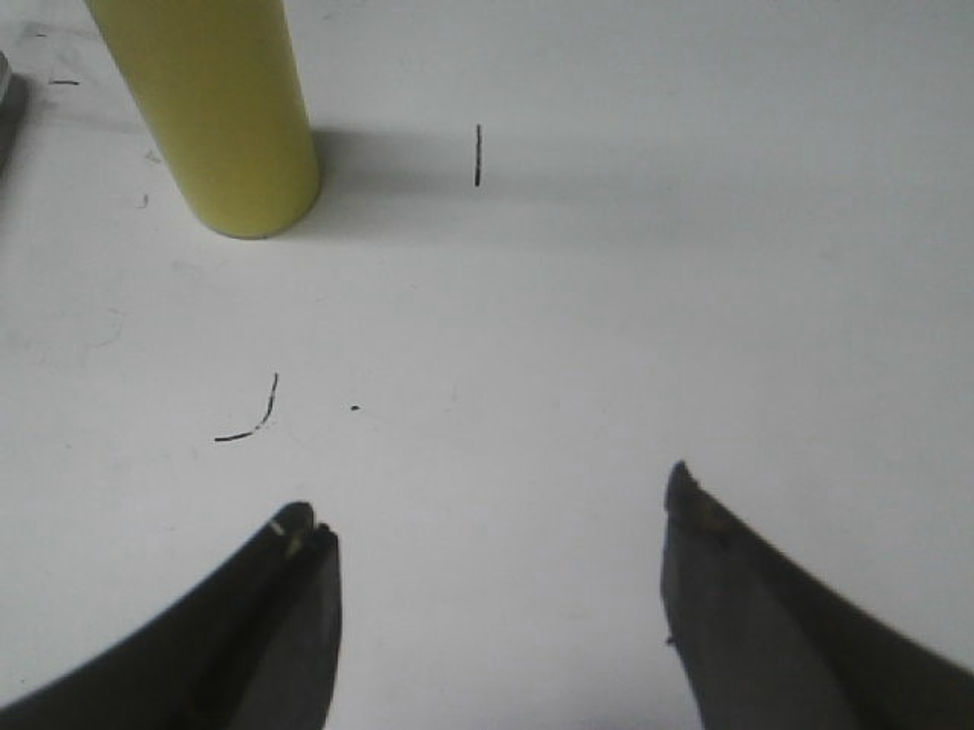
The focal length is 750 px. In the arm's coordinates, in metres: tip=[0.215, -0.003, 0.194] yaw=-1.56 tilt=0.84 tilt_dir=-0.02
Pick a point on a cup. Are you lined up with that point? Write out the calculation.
Cup: pixel (207, 69)
Spot straight below the gripper: (484, 661)
Gap right in the image ≈ -0.093 m
Gap up in the image ≈ 0.175 m
Image right, in the arm's axes = (cos(yaw), sin(yaw)) = (cos(-1.56), sin(-1.56)) = (0.011, -1.000)
Image up, in the arm's axes = (-sin(yaw), cos(yaw)) = (1.000, 0.011)
Move = gap right · image right + gap up · image up = -0.093 · (0.011, -1.000) + 0.175 · (1.000, 0.011) = (0.174, 0.095) m
Goal = tip + move = (0.215, -0.003) + (0.174, 0.095) = (0.389, 0.092) m
Length of the move = √(0.174² + 0.095²) = 0.198 m
Lined up (within 0.02 m)? 0.198 ≥ 0.02, so no
